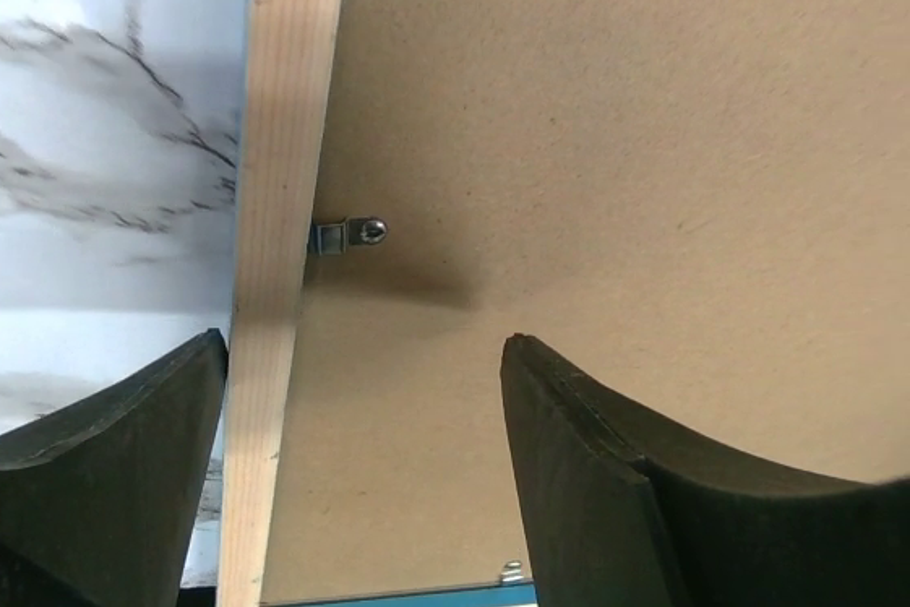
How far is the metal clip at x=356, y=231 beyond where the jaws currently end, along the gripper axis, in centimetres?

1.9 cm.

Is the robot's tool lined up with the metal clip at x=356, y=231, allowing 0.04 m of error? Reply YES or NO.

YES.

